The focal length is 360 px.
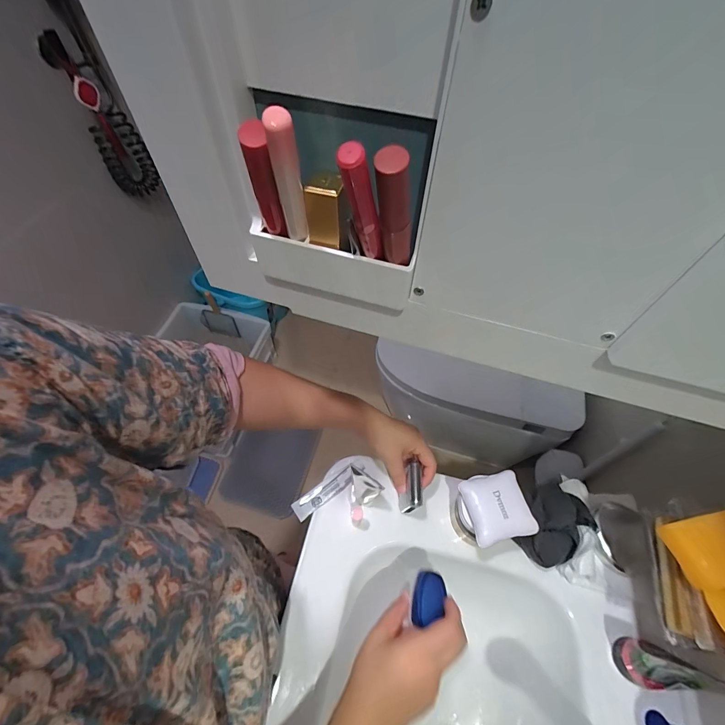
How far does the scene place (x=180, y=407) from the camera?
0.981ft

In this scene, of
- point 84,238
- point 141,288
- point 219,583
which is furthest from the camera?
point 141,288

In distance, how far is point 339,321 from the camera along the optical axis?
309mm

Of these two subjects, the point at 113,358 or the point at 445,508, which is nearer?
the point at 113,358

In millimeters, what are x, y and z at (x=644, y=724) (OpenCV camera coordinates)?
(335, 430, 424)

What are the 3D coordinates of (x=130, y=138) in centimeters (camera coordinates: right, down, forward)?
(-67.7, -65.2, 104.0)

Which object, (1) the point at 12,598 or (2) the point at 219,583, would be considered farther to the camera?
(2) the point at 219,583

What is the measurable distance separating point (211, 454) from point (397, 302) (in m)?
1.337

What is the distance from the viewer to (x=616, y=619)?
18.73 inches

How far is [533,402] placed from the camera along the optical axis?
3.713ft

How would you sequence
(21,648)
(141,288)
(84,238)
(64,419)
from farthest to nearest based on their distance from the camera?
(141,288) → (84,238) → (64,419) → (21,648)

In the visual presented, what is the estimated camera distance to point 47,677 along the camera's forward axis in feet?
0.517

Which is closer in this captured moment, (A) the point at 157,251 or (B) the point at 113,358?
(B) the point at 113,358

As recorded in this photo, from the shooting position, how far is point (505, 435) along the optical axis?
3.848ft

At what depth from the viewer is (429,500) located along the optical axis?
1.802ft

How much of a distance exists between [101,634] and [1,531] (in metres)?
0.076

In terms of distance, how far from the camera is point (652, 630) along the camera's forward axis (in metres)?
0.459

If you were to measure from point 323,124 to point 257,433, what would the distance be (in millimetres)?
1408

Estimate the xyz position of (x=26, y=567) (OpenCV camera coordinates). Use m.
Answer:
(-0.151, 0.092, 0.160)

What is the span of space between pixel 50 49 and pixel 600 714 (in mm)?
1648

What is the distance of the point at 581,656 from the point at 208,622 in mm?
495

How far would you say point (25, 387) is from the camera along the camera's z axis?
0.173 meters

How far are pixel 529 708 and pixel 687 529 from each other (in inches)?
13.79
